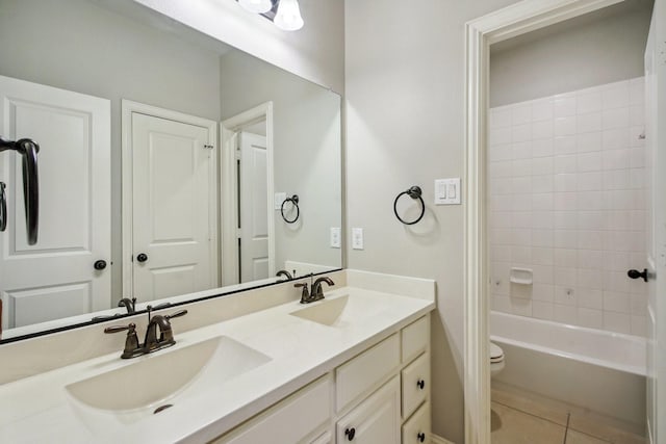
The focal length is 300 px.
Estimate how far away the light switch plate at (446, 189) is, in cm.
141.2
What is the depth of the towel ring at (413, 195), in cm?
149.3
